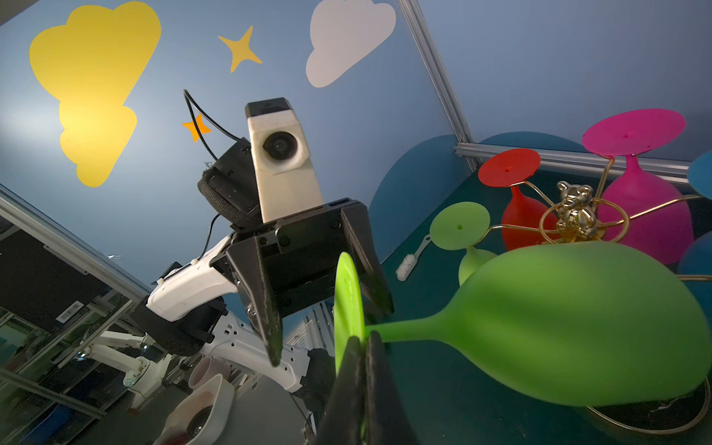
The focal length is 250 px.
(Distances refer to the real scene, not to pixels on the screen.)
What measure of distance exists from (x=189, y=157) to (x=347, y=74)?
0.47 meters

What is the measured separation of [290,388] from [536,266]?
519 millimetres

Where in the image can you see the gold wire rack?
(575, 216)

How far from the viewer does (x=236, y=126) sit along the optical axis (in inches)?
25.66

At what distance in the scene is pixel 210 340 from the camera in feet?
1.44

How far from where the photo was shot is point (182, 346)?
41.9 cm

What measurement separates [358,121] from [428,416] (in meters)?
0.69

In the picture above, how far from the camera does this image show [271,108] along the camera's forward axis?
0.544 feet

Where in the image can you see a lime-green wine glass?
[578,323]

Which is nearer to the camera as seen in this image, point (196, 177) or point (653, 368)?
point (653, 368)

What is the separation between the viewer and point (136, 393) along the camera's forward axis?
104.7cm

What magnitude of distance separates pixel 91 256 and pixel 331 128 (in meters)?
0.66

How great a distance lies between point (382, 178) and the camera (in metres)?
0.84

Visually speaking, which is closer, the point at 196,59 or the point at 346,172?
the point at 196,59

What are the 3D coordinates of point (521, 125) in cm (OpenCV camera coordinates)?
(44.9, -20.0, 68.7)

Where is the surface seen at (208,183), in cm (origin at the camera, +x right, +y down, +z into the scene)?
(-15.5, -1.9, 25.9)

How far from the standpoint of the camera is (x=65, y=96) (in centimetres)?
52.4

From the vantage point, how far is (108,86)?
1.783ft

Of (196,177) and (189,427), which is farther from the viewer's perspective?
(189,427)
